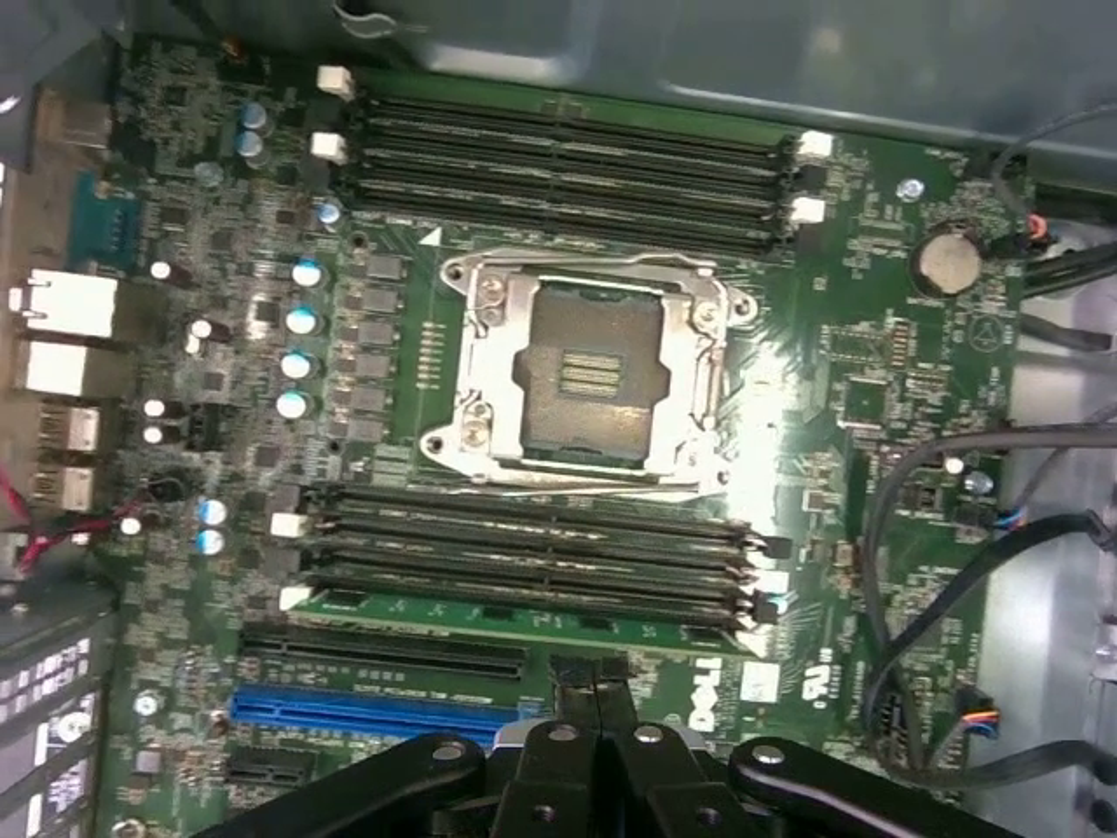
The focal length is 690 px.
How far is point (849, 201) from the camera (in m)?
0.229
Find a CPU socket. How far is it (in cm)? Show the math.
Position in the image: (590, 362)
Opposite edges: (461, 356), (719, 385)
Span in the image = √((719 − 461)² + (385 − 356)²) = 260 px
Physical span ≈ 8.4 cm
Distance from the camera = focal length × physical span / span in the image = 690 × 8.4 / 260 = 22.3 cm
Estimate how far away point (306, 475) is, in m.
0.222
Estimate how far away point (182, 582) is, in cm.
22.1
